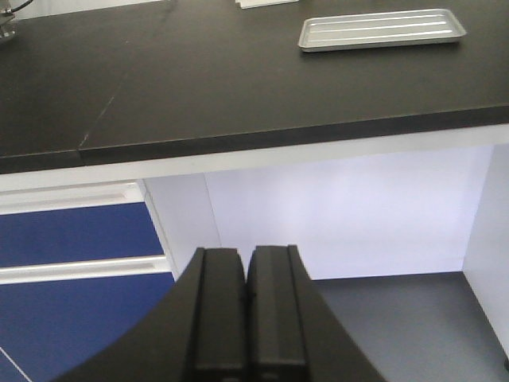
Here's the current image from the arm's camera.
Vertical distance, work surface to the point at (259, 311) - 151 mm
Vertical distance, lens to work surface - 229 mm
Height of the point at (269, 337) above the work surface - 154 mm
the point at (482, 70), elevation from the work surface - 0 mm
